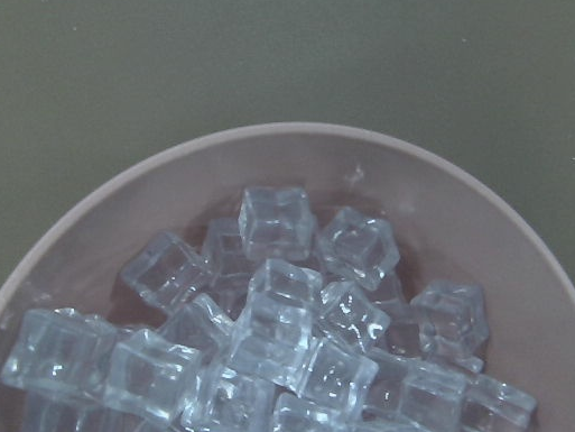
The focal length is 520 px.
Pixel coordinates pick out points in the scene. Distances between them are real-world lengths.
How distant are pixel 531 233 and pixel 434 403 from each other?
0.069 meters

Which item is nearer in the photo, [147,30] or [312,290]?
[312,290]

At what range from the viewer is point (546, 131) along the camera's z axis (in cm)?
30.8

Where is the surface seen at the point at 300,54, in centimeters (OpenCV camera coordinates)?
(0.7, -8.5, 27.9)

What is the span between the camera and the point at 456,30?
0.307m

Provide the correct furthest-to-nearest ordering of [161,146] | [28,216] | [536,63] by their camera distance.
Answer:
[536,63] → [161,146] → [28,216]

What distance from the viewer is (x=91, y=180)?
0.787 ft

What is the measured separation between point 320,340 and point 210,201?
65mm

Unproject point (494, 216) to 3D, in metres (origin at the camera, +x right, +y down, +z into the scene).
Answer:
(0.069, 0.000, 0.177)

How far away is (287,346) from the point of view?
7.10 inches

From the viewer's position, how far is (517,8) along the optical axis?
0.321 metres

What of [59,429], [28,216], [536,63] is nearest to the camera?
[59,429]

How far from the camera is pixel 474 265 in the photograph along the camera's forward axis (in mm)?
200

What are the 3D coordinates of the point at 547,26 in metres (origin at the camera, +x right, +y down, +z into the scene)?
(0.157, -0.114, 0.324)

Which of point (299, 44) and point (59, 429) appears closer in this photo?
point (59, 429)

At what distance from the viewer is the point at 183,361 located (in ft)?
0.553

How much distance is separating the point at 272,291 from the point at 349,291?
0.102 ft

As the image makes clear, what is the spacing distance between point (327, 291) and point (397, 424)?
0.054 m

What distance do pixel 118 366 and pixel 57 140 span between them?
0.125 metres

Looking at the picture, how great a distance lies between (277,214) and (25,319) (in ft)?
0.297

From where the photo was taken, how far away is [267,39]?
0.906ft

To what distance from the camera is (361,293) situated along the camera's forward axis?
0.656 ft

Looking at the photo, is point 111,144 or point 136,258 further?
point 111,144
